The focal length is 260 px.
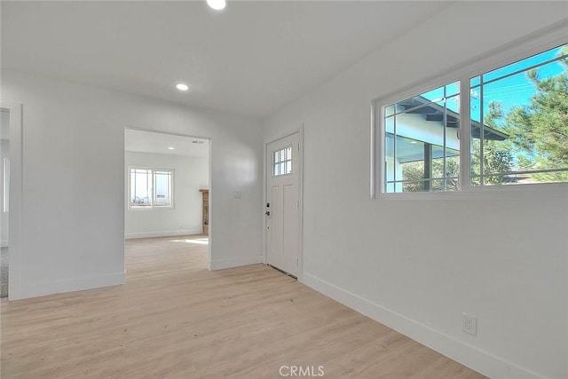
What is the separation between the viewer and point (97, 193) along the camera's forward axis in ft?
10.8

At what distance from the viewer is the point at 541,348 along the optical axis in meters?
1.47

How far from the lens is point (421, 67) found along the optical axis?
6.90 feet

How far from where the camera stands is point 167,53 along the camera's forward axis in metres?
2.50

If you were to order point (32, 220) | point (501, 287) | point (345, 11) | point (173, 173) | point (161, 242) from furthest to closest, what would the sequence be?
point (173, 173) > point (161, 242) > point (32, 220) > point (345, 11) > point (501, 287)

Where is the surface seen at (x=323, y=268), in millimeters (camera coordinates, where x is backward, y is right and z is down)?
(-3107, 480, 961)

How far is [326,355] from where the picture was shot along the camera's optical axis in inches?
74.3

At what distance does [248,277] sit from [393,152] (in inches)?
102

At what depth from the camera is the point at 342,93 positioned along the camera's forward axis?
9.42 ft

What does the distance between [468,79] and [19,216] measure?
180 inches

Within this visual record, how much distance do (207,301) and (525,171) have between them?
9.90ft

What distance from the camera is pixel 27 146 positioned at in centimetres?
292

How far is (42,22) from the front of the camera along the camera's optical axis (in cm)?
205

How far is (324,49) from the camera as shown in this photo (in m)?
2.43

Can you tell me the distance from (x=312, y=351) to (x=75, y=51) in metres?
3.42

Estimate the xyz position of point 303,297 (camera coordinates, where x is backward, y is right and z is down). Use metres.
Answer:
(-2.97, 0.23, 1.26)

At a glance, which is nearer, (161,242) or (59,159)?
(59,159)

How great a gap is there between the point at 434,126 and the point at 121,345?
3.07 metres

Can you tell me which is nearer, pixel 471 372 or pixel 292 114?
pixel 471 372

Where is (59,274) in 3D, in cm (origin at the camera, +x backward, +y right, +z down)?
(-306, -269, 102)

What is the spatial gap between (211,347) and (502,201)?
2291 millimetres

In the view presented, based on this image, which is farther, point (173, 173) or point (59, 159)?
point (173, 173)

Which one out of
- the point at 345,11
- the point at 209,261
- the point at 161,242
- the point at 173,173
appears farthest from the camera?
the point at 173,173
